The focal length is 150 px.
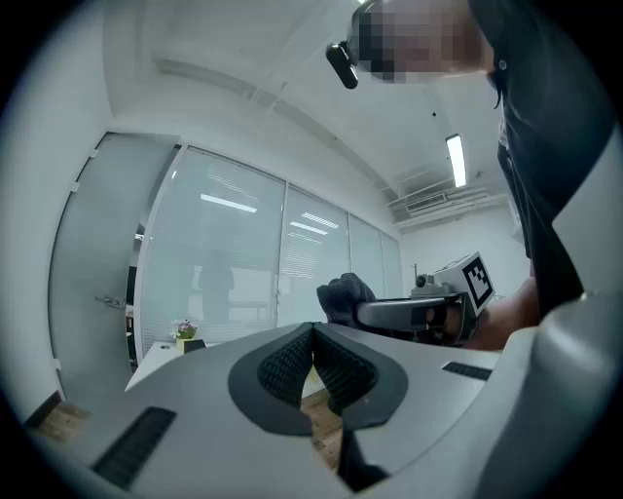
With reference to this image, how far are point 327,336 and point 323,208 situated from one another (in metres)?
1.791

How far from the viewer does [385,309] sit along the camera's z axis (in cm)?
12.7

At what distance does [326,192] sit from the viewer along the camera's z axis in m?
1.847

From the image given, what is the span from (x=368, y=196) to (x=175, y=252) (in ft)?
9.229

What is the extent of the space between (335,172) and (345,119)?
0.787 m

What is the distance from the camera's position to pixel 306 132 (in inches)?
71.34

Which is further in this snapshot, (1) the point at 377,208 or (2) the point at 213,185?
(1) the point at 377,208

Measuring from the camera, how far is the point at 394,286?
8.795 feet

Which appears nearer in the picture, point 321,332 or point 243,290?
point 321,332

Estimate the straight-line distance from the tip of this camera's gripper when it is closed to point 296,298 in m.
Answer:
1.316

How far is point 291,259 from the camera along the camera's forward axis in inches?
54.95

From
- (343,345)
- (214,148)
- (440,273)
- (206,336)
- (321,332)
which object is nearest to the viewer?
(343,345)

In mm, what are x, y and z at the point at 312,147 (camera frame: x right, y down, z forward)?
(14, -1449, 1833)

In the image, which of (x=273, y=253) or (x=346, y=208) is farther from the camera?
(x=346, y=208)

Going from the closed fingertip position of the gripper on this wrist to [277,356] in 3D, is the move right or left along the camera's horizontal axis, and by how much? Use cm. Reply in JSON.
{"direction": "left", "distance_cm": 2.5}

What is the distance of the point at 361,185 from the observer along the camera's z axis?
2434mm

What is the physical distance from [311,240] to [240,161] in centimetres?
106.5

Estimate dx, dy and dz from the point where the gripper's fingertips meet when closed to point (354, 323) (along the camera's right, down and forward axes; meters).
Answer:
(0.035, 0.020, 0.025)

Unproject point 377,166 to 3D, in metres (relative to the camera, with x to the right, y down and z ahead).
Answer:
(1.169, -1.504, 2.301)

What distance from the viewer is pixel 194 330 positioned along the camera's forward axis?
739mm

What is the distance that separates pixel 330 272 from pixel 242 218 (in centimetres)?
108.1

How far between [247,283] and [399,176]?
308.2 cm

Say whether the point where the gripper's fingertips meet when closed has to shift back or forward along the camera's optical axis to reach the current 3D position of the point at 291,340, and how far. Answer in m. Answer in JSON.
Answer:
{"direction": "back", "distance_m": 0.033}

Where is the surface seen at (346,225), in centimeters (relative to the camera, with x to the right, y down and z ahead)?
(47.0, -33.7, 198.2)

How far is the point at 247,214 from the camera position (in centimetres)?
119.9

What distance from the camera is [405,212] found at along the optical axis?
310.3 cm

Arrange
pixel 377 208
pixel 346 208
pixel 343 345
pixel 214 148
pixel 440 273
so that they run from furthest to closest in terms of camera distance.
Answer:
pixel 377 208 → pixel 346 208 → pixel 214 148 → pixel 440 273 → pixel 343 345
